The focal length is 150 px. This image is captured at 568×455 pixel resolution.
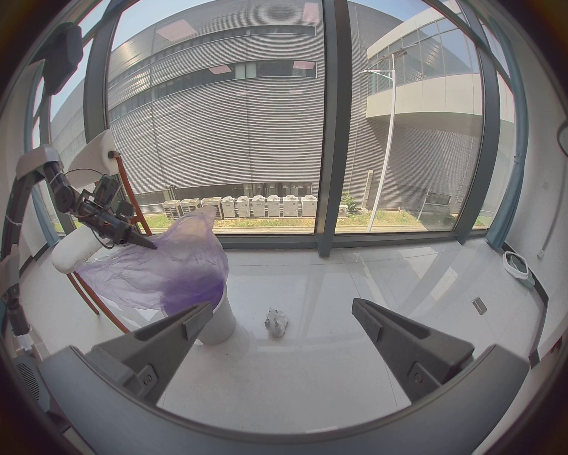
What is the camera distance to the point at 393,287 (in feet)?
2.17

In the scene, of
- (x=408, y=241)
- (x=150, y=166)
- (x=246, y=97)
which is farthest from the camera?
(x=408, y=241)

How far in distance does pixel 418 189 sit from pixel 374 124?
0.56 meters

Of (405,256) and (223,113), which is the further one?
(405,256)

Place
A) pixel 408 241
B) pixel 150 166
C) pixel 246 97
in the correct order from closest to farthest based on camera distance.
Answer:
pixel 246 97 → pixel 150 166 → pixel 408 241

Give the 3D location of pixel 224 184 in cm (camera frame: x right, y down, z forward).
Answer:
(-33.6, -25.0, 83.0)

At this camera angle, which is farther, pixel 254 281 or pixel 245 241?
pixel 245 241

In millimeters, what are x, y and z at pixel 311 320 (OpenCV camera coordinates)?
(110, 367, 554)

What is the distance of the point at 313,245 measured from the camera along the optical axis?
3.015 ft

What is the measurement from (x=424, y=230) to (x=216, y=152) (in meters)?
1.61

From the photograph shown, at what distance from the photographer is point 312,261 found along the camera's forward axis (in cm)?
84.5

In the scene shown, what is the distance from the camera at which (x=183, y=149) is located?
700mm

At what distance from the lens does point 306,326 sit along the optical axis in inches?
20.98

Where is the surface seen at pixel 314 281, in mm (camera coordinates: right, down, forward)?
(151, 262, 726)

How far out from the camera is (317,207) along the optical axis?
0.90 m

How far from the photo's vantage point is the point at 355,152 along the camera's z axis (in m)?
0.73

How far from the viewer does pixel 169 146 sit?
26.79 inches

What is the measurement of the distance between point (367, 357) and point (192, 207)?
1.18m

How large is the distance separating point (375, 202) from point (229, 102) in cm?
99.7

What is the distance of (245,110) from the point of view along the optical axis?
621 mm

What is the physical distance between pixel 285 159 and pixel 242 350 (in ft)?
2.83

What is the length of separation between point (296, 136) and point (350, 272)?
753 millimetres

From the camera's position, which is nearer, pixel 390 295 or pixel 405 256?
pixel 390 295
